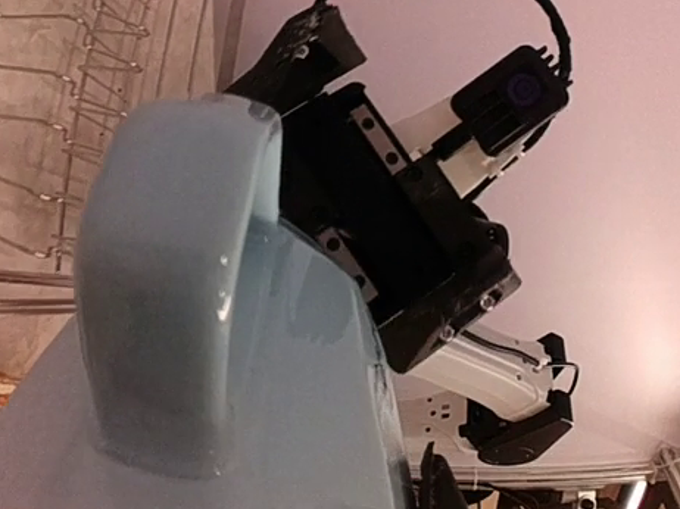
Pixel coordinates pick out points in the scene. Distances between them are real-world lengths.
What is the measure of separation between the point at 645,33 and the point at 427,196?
22.49 inches

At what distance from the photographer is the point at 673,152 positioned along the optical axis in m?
0.61

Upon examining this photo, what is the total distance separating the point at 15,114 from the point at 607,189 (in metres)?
0.69

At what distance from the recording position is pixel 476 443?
48.8 cm

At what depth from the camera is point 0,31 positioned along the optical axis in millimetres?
270

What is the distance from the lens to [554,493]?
0.83 m

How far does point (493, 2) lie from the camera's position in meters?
0.59

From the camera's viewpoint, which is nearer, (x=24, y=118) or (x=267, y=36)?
(x=24, y=118)

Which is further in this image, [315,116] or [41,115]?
[41,115]

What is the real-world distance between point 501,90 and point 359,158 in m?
0.07

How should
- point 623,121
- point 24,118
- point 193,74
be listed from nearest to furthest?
point 24,118 → point 193,74 → point 623,121

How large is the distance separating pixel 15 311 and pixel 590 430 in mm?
852

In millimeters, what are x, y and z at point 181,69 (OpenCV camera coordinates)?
(-176, -198, 528)

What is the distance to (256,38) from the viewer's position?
2.200ft

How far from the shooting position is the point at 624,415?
77.1cm

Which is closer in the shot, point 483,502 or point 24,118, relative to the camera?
point 24,118

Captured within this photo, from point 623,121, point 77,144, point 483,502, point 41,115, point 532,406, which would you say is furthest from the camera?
point 483,502

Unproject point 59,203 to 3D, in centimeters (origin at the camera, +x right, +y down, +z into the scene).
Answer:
(-21.5, -3.5, 35.8)

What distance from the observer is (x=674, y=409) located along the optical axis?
75.2 centimetres

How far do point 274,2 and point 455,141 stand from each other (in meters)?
0.53

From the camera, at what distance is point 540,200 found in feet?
2.22

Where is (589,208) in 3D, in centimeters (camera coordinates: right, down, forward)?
(34.7, -6.2, 66.5)
